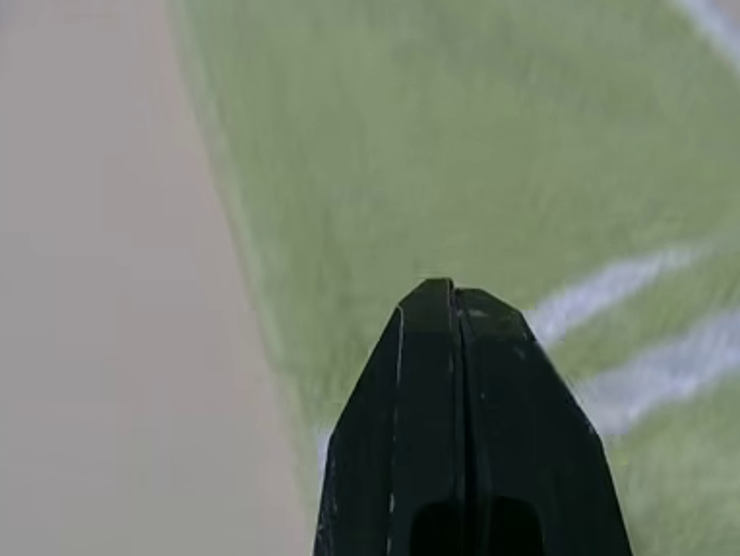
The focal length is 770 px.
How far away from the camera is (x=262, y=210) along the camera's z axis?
0.16 metres

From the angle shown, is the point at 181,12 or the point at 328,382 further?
the point at 181,12

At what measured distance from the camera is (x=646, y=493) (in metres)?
0.12

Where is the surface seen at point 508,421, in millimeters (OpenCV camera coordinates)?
(16, 16, 86)

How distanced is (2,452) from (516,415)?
87mm

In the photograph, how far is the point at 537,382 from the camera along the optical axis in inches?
3.63

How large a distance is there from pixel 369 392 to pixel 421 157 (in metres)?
0.07

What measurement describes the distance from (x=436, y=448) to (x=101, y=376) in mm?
75

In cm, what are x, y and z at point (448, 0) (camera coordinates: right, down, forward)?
(2.1, -7.2, 19.6)

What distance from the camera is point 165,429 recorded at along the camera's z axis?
129 millimetres

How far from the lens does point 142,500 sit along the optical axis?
122mm

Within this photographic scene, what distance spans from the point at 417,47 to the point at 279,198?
0.06m

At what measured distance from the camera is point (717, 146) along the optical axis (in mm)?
164

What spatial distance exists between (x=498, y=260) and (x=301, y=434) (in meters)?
0.05

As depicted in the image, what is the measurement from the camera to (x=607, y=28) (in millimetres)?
190

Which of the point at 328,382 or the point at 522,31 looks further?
the point at 522,31

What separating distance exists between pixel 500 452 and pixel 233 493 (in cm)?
5.6

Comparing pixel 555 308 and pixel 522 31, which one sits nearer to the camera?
pixel 555 308

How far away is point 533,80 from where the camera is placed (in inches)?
6.98

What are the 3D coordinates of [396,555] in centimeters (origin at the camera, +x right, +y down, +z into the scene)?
(0.2, 2.5, 7.1)

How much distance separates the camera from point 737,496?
119 millimetres
